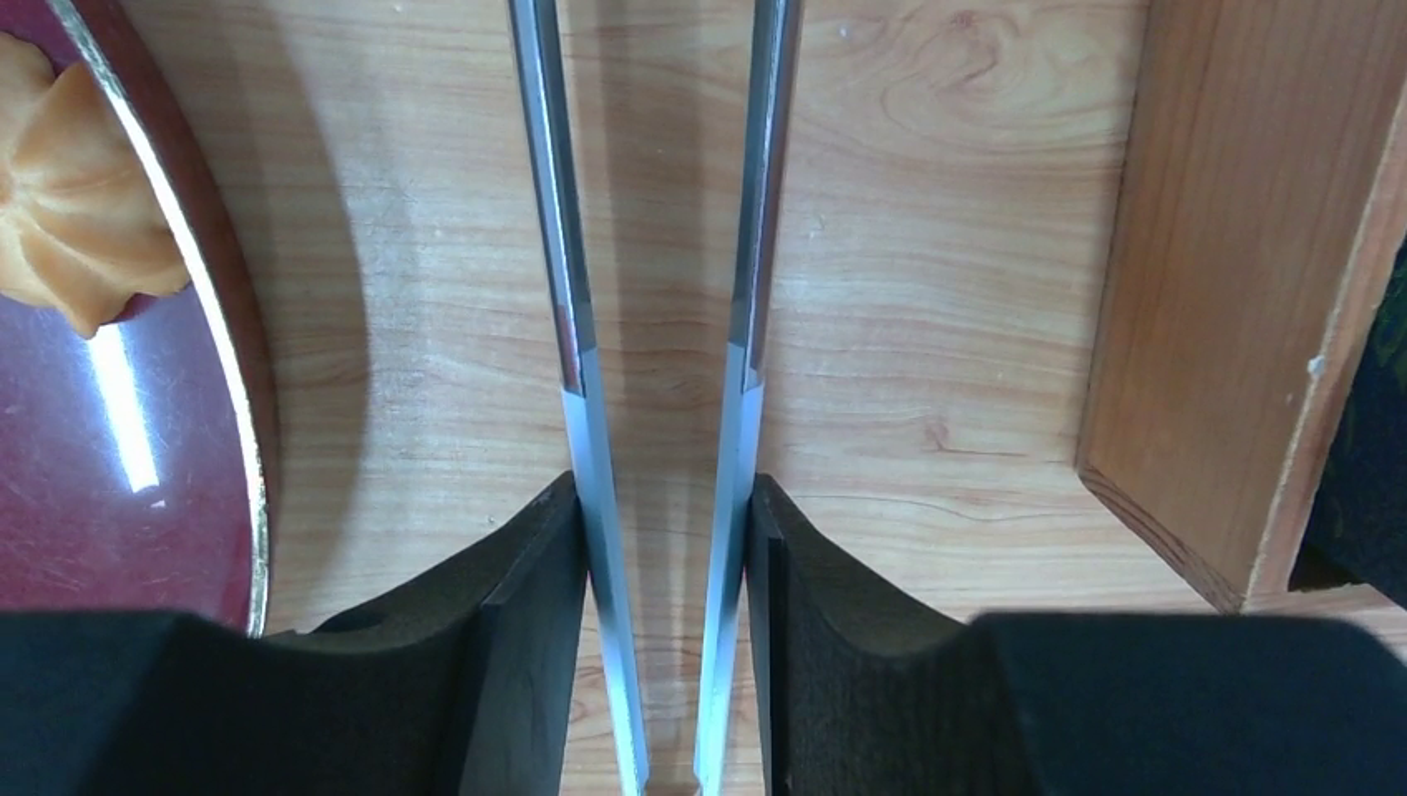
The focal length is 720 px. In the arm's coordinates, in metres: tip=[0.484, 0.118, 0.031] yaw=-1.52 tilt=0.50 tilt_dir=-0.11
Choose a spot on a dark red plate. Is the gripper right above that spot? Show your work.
Dark red plate: pixel (138, 423)
Where the gripper would land: (667, 477)
Offset right in the image ~ -0.099 m
Offset up in the image ~ 0.018 m
Image right, in the arm's axes = (cos(yaw), sin(yaw)) = (cos(-1.52), sin(-1.52)) = (0.051, -0.999)
Image up, in the arm's axes = (-sin(yaw), cos(yaw)) = (0.999, 0.051)
Move = offset right * image right + offset up * image up = -0.099 * (0.051, -0.999) + 0.018 * (0.999, 0.051) = (0.013, 0.100) m
Target = tip + move = (0.484, 0.118) + (0.013, 0.100) = (0.497, 0.218) m
Length of the move = sqrt(0.013**2 + 0.100**2) = 0.101 m
Lined up (within 0.02 m)? 0.101 >= 0.02, so no
